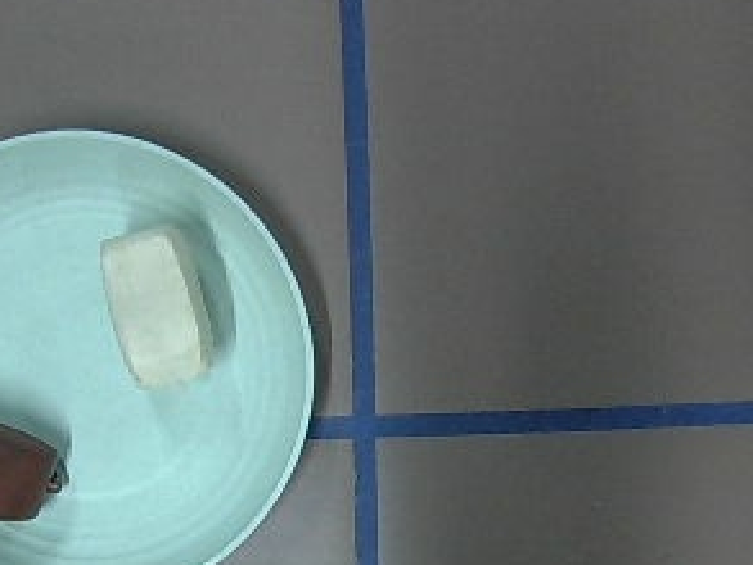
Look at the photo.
[request] If the robot shifts sideways to the camera's right, does it go toward or away from the pale cream bun at (163, 306)?
[reply] away from
[request] When sorting by increasing size, is it an error if the pale cream bun at (163, 306) comes later than the pale green plate at (8, 263)?
[reply] yes
